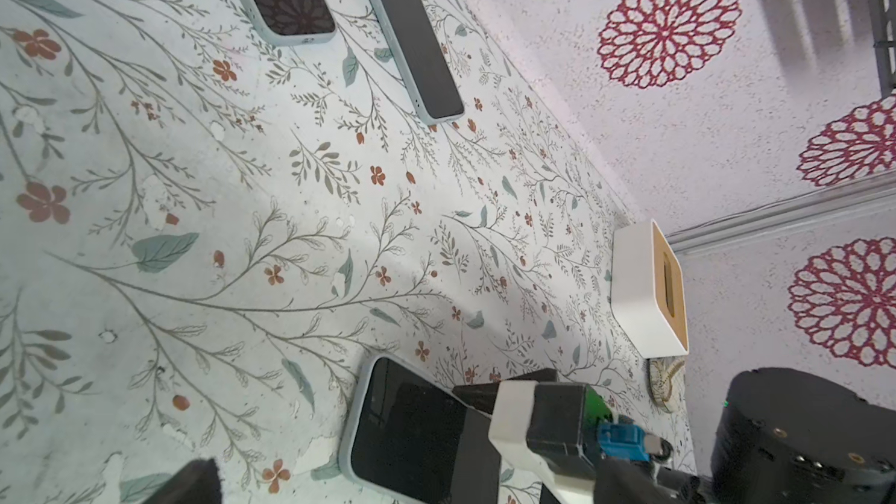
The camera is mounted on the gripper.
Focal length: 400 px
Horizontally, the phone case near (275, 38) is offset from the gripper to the left.
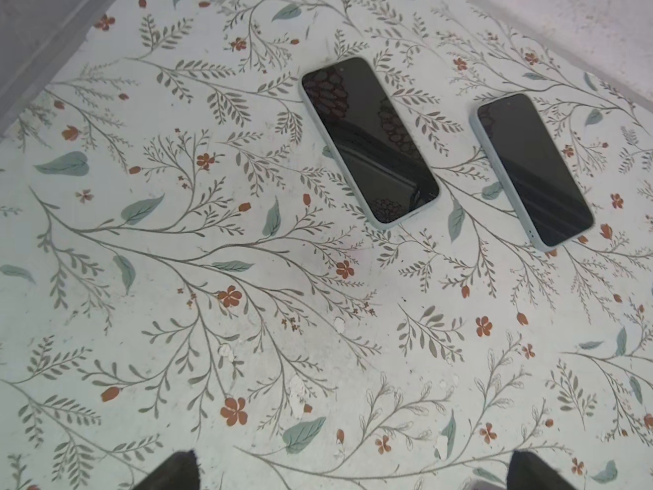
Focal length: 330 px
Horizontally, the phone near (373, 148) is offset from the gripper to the right.
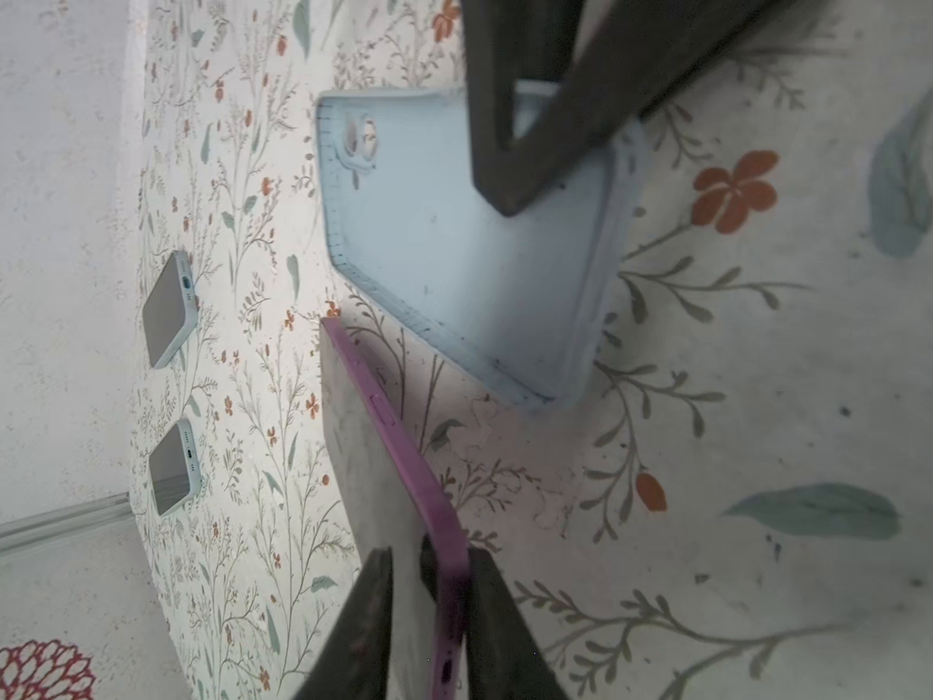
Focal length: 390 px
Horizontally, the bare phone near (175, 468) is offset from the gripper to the left.
